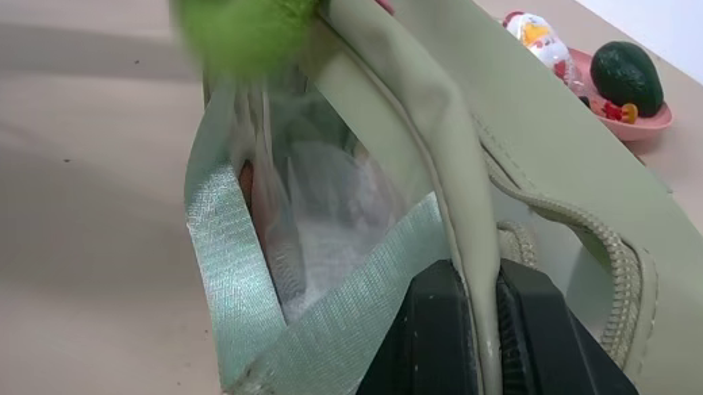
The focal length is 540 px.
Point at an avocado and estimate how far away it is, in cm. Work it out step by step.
Position in the image: (625, 76)
Edge pixels: (593, 58), (663, 93)
Apparent size = √((663 − 593)² + (93 − 58)²) = 78 px
Actual size ≈ 7.9 cm
Depth = focal length × actual size / apparent size = 540 × 7.9 / 78 = 54.7 cm
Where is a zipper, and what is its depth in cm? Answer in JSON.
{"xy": [615, 340], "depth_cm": 9.2}
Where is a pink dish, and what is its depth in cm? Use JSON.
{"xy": [646, 127], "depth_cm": 48.5}
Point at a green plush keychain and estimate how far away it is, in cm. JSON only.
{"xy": [241, 31], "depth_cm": 13.1}
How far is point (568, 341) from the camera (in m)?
0.07
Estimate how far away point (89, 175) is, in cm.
29.0
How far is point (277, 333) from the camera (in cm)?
14.7
